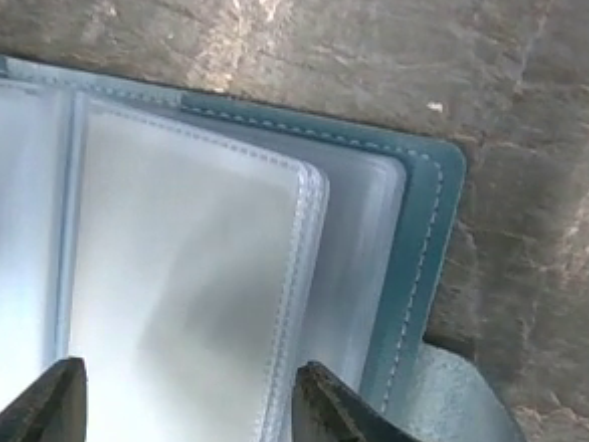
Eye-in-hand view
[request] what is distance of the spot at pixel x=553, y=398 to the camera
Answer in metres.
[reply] I'd say 0.164 metres.
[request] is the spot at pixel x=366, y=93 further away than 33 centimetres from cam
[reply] No
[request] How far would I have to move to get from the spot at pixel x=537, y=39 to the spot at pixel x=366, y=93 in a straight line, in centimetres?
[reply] Roughly 3.2 centimetres in a straight line.
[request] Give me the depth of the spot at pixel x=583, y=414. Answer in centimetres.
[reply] It's about 16.4 centimetres away.
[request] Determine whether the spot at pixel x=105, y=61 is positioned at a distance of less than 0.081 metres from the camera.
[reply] No
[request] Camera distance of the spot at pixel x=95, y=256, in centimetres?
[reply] Looks like 17.2 centimetres.
